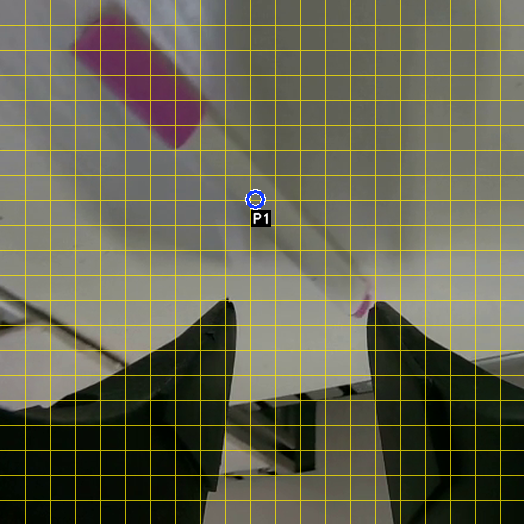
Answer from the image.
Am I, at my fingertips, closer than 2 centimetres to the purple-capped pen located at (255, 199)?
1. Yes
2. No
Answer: 2. No
